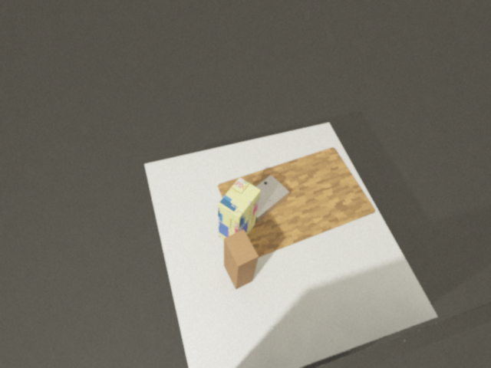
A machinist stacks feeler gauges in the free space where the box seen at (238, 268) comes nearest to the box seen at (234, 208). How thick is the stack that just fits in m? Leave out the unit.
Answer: 0.031
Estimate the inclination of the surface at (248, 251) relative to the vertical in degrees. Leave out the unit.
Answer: 90
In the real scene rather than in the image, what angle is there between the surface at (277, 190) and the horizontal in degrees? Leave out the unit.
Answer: 0
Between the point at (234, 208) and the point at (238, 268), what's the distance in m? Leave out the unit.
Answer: 0.153
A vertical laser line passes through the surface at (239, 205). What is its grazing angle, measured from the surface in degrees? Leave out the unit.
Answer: 90
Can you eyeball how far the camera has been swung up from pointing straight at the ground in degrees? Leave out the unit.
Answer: 31
